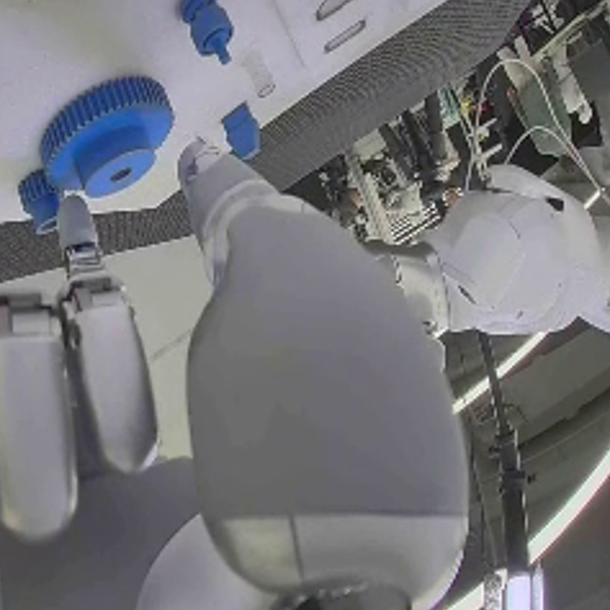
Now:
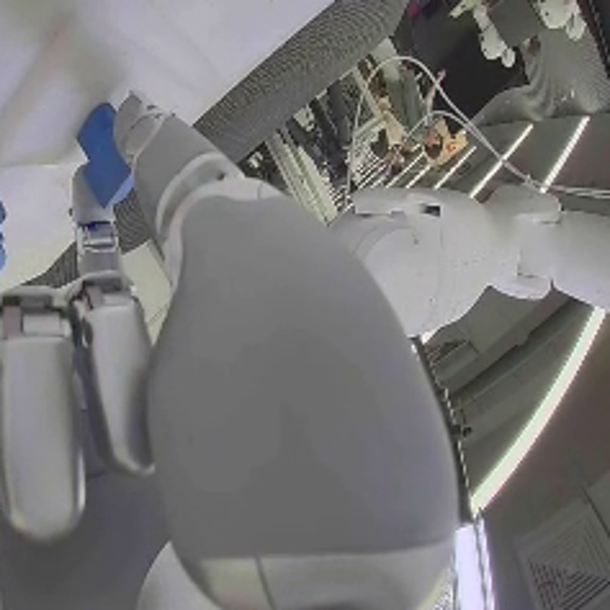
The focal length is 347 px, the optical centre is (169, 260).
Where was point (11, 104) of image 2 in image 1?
out of view
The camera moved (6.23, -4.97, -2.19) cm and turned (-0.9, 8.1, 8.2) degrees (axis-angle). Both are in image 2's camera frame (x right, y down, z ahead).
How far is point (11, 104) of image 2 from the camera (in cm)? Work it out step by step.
Match in image 1: out of view, so can't triangulate
Estimated depth ≈ 10.1 cm
